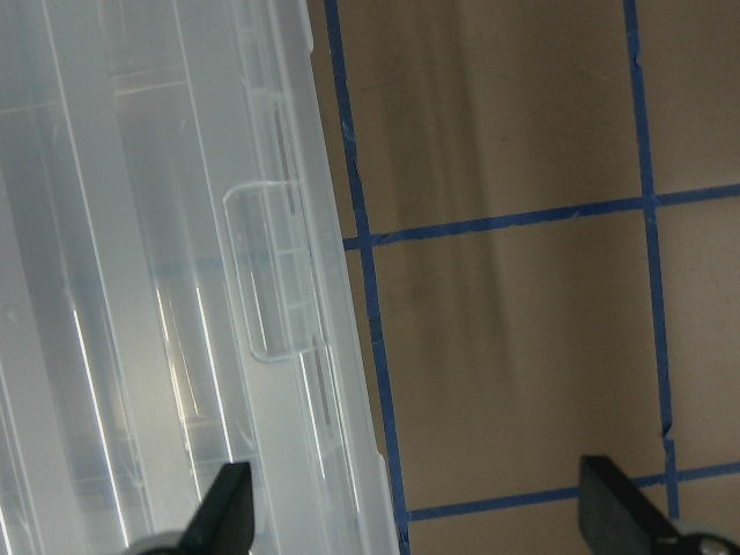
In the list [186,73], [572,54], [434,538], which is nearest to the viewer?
[186,73]

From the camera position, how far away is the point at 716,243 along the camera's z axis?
17.70 inches

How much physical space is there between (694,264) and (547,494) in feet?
0.767

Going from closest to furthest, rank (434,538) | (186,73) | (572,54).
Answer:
1. (186,73)
2. (572,54)
3. (434,538)

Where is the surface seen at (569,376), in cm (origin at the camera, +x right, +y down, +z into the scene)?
(16.8, 8.5, 46.0)

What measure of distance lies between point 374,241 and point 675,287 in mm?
258

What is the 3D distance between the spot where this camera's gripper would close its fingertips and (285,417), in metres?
0.232

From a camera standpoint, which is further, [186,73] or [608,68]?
[608,68]

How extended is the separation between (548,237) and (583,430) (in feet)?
0.560

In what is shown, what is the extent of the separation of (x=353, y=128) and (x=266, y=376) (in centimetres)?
20.6

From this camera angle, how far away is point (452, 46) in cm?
42.9

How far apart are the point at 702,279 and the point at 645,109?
15.0 centimetres

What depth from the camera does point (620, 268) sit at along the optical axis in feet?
1.478

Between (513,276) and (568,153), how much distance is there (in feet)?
0.361

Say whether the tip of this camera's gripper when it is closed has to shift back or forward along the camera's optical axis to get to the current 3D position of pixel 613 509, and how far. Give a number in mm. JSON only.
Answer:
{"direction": "back", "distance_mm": 37}

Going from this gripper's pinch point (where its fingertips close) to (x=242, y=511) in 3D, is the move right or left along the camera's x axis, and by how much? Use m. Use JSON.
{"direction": "left", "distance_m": 0.044}

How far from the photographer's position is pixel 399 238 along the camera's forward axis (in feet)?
1.459

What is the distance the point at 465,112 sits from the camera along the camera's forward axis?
435 mm

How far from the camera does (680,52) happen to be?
0.432 meters

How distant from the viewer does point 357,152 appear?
0.436 m

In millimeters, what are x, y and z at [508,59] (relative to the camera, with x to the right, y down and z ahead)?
(109, -175, 431)

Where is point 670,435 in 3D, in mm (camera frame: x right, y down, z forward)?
(259, 138, 467)

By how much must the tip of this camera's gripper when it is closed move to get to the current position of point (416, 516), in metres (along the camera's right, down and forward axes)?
(0.027, 0.151, 0.310)

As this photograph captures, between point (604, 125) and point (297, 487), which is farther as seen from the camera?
point (604, 125)

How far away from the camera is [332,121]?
43.4cm

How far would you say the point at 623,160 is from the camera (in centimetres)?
44.1
